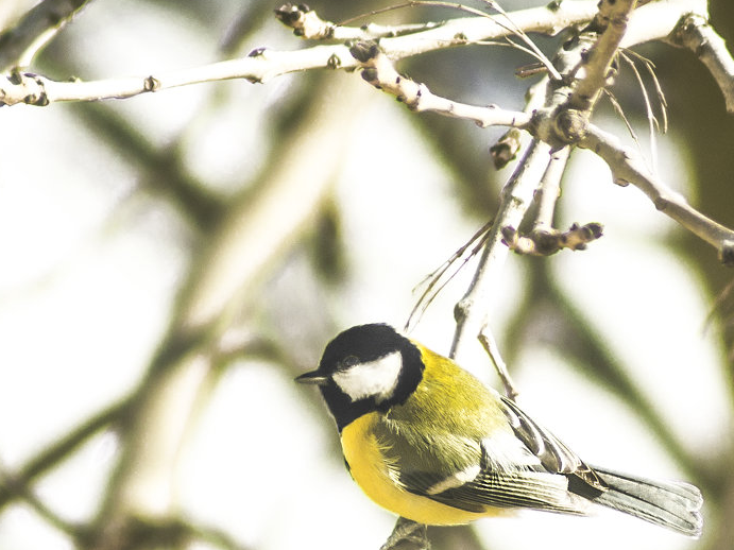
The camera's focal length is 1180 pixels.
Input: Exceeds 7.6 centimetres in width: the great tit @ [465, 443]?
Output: nope
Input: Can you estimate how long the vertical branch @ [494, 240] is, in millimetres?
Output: 69
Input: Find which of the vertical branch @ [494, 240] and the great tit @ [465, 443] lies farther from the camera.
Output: great tit
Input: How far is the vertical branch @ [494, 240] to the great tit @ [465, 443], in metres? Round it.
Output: 0.10
